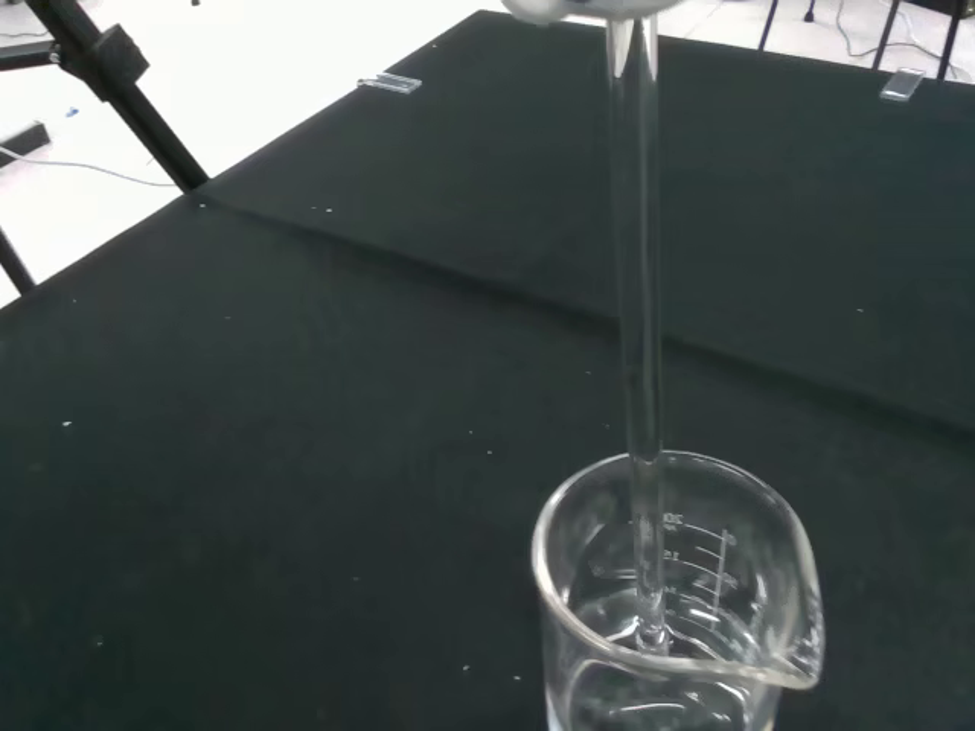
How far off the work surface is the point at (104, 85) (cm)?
Approx. 6.2 centimetres
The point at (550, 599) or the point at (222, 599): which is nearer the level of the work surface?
The point at (222, 599)
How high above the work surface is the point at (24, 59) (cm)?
Approx. 7.8 centimetres
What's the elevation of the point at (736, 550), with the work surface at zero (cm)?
Approx. 7.3 centimetres
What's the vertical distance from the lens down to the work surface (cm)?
Approx. 28.4 centimetres
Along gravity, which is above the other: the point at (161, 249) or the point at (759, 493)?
The point at (759, 493)
